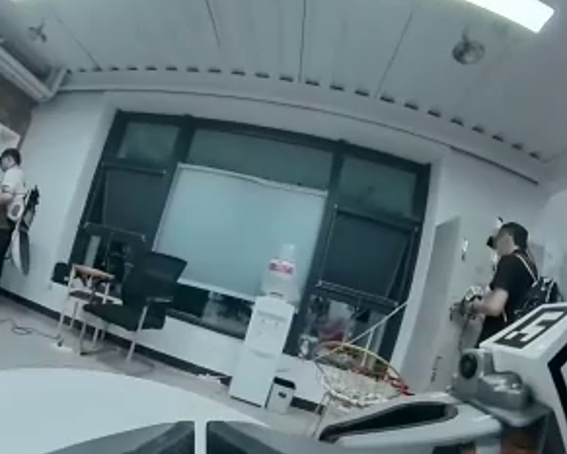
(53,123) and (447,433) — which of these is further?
(53,123)

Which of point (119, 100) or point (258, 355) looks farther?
point (119, 100)

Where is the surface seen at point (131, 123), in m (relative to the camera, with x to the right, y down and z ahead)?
(-1.725, -1.299, 3.162)

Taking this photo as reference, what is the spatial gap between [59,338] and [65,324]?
0.567 metres

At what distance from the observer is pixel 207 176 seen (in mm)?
3034

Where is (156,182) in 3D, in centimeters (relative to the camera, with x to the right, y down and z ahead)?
(-133.2, -52.1, 299.0)

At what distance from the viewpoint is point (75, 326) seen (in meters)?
2.288

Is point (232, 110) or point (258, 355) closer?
point (258, 355)

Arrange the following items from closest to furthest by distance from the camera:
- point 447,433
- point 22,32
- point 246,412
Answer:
point 447,433 → point 246,412 → point 22,32

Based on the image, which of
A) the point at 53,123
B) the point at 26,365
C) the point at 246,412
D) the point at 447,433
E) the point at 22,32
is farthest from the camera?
the point at 53,123

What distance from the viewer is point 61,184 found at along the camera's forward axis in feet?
8.643

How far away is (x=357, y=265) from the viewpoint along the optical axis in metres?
2.914

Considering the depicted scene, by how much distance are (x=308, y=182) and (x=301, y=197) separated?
0.620 feet

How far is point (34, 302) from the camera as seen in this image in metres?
2.297

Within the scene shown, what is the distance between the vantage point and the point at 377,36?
212.3 cm

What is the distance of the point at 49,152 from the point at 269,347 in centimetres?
320.2

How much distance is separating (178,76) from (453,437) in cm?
339.0

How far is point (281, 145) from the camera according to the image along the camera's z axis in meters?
3.164

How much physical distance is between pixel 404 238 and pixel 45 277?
371.4 cm

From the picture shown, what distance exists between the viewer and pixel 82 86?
2.801 meters

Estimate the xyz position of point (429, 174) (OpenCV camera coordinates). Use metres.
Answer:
(1.520, -0.563, 3.114)

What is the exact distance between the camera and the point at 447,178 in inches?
111.82

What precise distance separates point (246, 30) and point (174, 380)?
290.3cm
